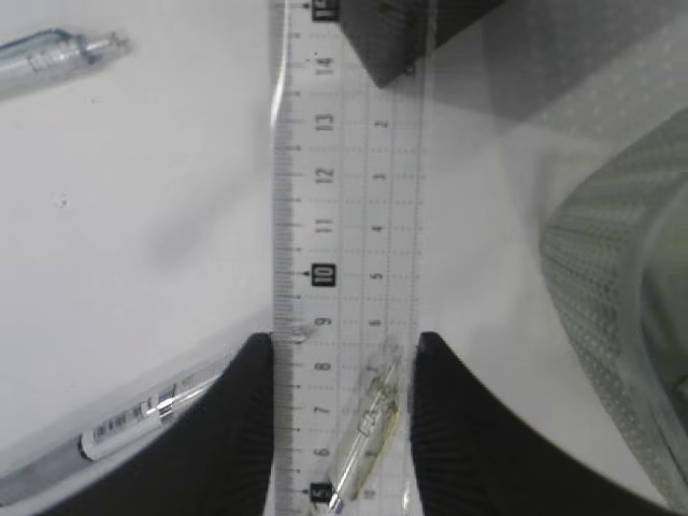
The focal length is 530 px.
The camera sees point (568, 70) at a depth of 20.1 cm.
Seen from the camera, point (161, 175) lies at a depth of 20.3 cm.
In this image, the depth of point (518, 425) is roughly 8.1 cm.
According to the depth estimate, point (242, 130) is 20.1 cm from the camera.
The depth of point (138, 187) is 20.3 cm.
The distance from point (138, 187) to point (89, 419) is 9.5 cm.
